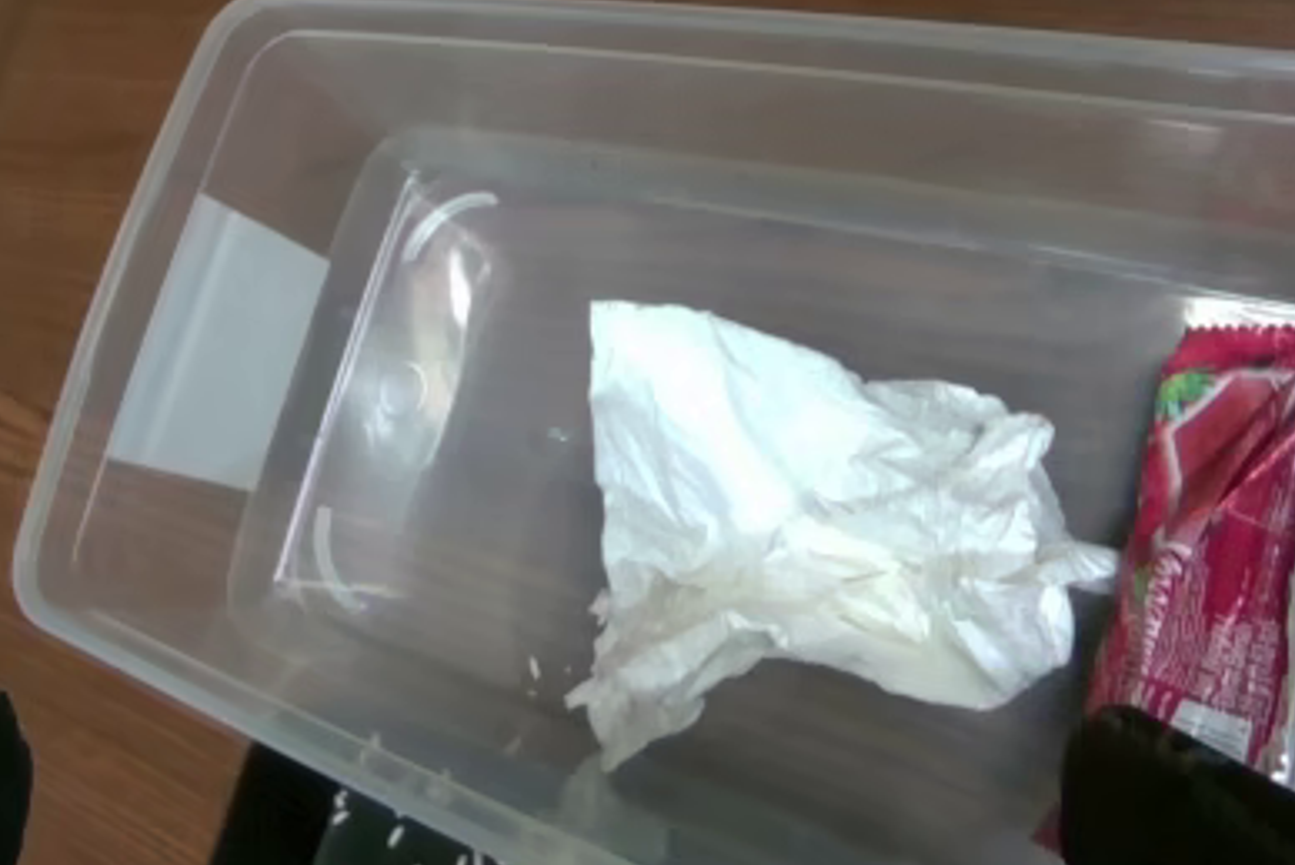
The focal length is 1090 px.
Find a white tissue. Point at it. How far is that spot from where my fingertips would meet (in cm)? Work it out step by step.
Where the fingertips would meet: at (540, 748), depth ≈ 9.5 cm
White tissue: at (832, 532), depth ≈ 27.1 cm
Forward = object depth - fingertip depth = 27.1 - 9.5 = 17.6 cm
Right of the fingertips ≈ 7.1 cm
Down from the fingertips ≈ 0.8 cm
Total distance = sqrt(forward^2 + right^2 + down^2) = sqrt(17.6^2 + 7.1^2 + 0.8^2) = 19.0 cm
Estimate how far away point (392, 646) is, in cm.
35.2
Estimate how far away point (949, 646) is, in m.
0.26
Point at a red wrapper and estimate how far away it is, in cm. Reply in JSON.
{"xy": [1256, 389], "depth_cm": 25.4}
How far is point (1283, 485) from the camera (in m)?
0.25
